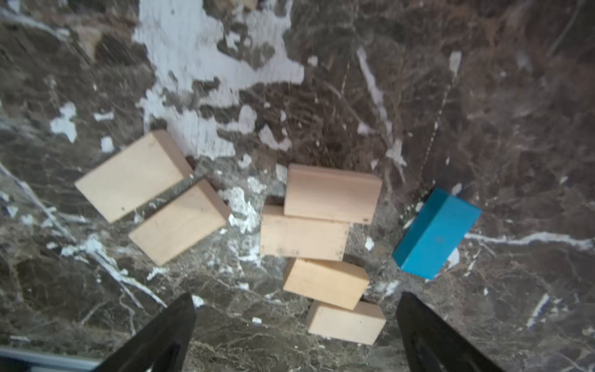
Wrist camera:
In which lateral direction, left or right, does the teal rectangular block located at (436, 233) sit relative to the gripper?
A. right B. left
A.
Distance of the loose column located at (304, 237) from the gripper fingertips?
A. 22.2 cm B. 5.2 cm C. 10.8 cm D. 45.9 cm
B.
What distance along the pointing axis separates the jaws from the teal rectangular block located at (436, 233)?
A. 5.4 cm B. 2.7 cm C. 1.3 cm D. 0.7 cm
A.
